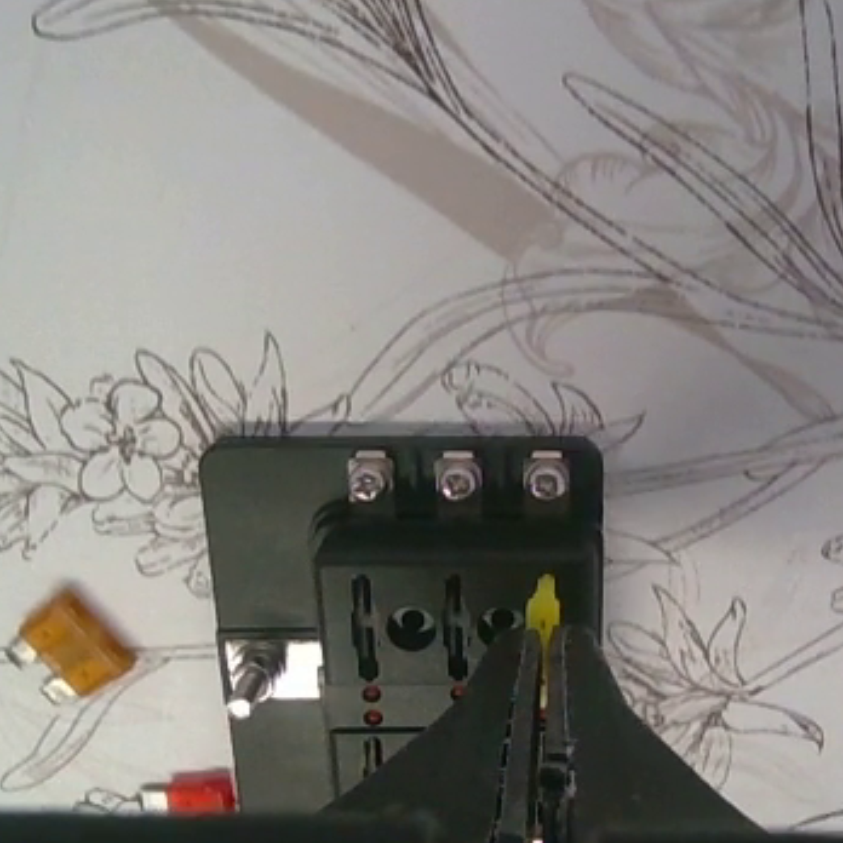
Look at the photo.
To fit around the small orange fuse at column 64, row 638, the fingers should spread 0.02 m.
